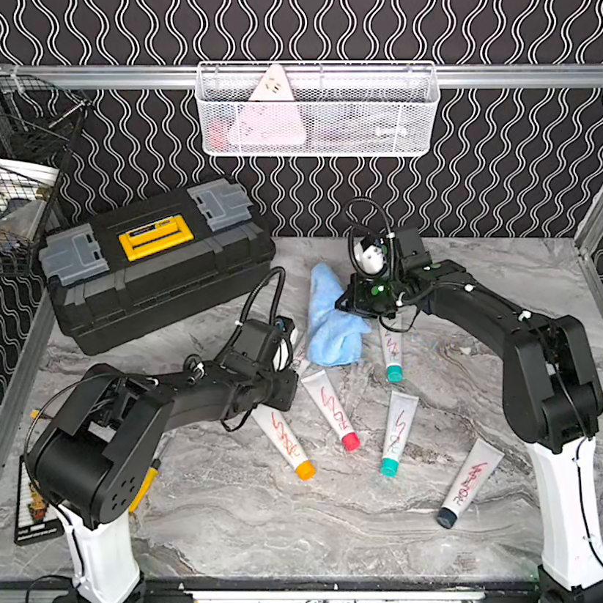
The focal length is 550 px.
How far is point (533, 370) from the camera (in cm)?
59.3
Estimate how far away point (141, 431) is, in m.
0.505
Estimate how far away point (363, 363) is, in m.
1.031
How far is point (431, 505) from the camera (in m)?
0.867
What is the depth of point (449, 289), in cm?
73.4
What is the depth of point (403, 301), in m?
0.798
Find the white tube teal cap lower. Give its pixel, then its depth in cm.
(401, 411), 95.3 cm
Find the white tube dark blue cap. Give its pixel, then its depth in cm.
(486, 457), 91.2 cm
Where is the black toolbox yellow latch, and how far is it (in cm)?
(157, 264), 96.3 cm
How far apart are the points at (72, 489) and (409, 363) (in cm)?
68.1
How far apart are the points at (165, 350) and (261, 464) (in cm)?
29.7
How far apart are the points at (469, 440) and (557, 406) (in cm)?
35.9
